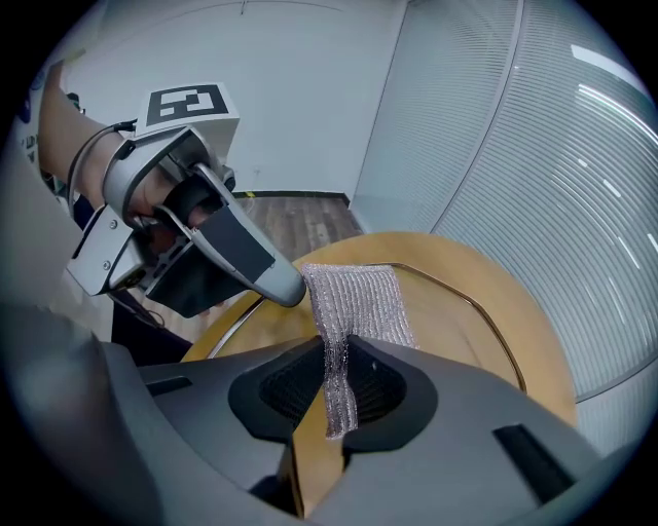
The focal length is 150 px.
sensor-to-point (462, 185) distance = 596 millimeters.
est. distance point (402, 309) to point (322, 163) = 1791 millimeters.
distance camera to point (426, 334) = 182 millimeters.
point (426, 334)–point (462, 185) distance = 803 millimeters.
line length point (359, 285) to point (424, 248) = 270 millimeters.
